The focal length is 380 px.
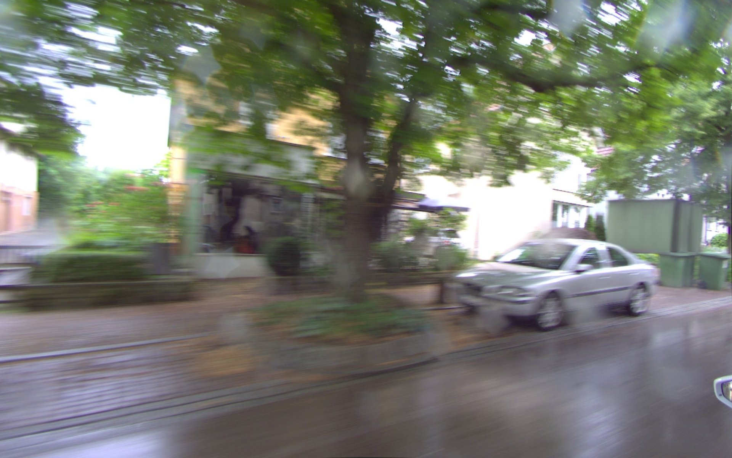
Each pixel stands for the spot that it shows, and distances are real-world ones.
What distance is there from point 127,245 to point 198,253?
1.94 metres

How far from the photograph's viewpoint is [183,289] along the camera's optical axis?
718 cm

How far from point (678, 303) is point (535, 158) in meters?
4.43

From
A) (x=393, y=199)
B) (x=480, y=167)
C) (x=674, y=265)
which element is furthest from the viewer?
(x=674, y=265)

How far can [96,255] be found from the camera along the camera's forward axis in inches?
267

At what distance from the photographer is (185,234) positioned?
8099mm

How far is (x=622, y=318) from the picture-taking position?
6.95 meters

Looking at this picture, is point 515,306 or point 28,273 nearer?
point 515,306

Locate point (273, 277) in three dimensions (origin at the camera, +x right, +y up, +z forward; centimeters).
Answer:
(-206, -95, 809)

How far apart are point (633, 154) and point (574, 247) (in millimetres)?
10096

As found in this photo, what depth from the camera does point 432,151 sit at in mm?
9806

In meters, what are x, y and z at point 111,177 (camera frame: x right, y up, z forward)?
(-16.07, 3.25, 23.48)

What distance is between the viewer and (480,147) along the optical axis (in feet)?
30.1

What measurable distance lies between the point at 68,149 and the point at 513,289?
6840 millimetres

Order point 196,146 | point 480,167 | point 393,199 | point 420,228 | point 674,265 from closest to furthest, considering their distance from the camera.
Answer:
1. point 393,199
2. point 196,146
3. point 480,167
4. point 420,228
5. point 674,265

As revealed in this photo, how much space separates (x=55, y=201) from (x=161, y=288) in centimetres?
2763

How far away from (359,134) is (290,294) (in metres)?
3.96

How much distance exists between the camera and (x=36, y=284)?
607cm

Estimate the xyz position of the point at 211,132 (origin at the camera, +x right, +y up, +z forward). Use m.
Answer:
(-3.99, 2.41, 9.50)

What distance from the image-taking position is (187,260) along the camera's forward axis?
369 inches

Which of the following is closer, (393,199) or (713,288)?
(393,199)

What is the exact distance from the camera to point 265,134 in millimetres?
7292

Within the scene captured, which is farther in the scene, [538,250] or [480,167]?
[480,167]
